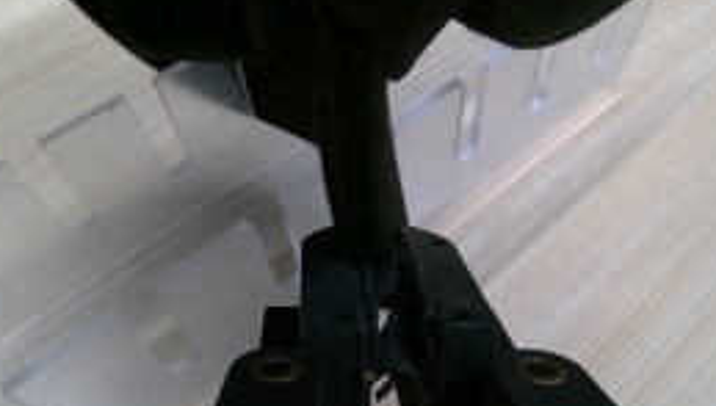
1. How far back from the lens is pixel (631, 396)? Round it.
8 in
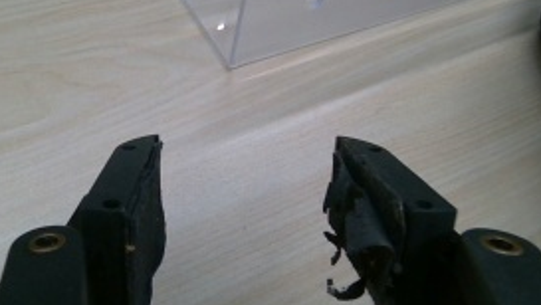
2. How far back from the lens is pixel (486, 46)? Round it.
10 in
